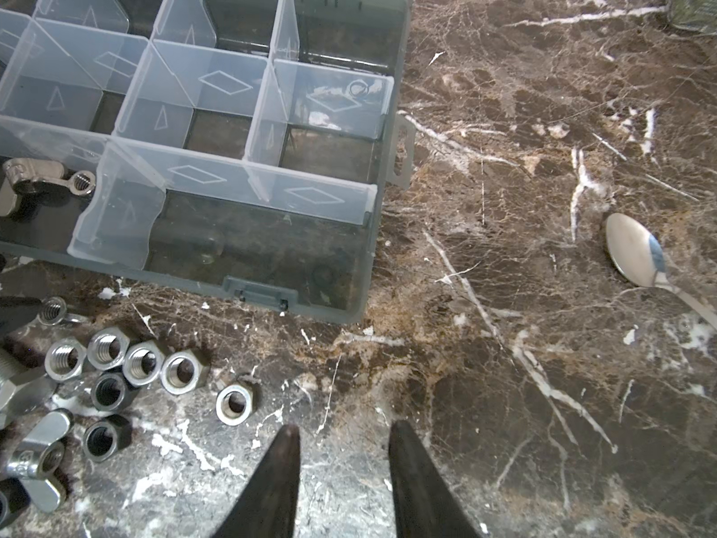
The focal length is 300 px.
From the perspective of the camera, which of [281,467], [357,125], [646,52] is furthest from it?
[646,52]

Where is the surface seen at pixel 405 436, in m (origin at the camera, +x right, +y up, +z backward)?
(0.013, -0.043, -0.084)

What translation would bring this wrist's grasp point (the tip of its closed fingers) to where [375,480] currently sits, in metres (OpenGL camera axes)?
(0.015, -0.069, -0.089)

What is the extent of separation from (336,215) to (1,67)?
0.894ft

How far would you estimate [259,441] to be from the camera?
0.605 ft

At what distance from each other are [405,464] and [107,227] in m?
0.18

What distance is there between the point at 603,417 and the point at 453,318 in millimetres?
107

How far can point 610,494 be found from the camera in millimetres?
189

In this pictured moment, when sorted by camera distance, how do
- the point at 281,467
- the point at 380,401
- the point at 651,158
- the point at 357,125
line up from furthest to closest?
the point at 651,158, the point at 357,125, the point at 380,401, the point at 281,467

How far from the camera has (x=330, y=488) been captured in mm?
181

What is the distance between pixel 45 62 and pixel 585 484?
41.2 cm

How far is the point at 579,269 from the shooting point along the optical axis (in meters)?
0.22

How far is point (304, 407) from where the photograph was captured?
190 millimetres

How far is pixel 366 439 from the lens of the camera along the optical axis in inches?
7.40

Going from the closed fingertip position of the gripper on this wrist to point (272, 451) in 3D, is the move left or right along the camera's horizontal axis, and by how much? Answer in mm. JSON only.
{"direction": "left", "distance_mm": 17}

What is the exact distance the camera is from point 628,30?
26.2cm

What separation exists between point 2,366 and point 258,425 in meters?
0.15

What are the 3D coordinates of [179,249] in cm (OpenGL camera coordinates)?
(-12.4, 1.3, -20.4)

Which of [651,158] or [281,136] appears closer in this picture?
[281,136]

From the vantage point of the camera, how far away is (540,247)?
219 mm

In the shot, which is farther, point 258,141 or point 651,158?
point 651,158

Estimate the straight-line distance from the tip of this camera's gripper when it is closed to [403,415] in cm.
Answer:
10.9

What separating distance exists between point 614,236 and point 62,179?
37.0 centimetres

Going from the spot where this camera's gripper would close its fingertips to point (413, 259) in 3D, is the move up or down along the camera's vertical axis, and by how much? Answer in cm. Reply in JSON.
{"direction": "up", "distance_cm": 5.5}

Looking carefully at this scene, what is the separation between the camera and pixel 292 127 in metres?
0.23

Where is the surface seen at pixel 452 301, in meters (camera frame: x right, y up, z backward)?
(0.063, -0.021, -0.208)
